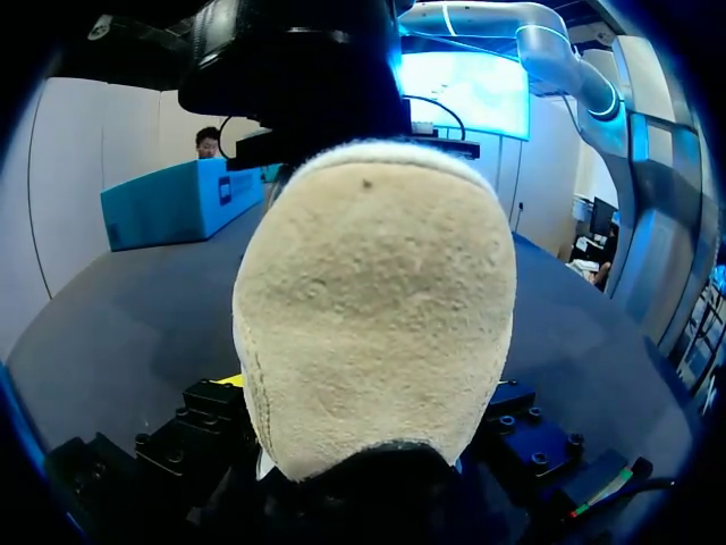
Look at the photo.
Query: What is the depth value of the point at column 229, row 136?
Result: approximately 204.8 cm
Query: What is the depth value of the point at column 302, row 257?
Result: approximately 4.6 cm
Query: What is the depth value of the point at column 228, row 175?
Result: approximately 41.1 cm
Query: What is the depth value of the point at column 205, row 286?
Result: approximately 22.3 cm
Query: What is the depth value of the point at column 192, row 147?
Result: approximately 183.0 cm
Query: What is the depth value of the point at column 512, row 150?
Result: approximately 178.2 cm
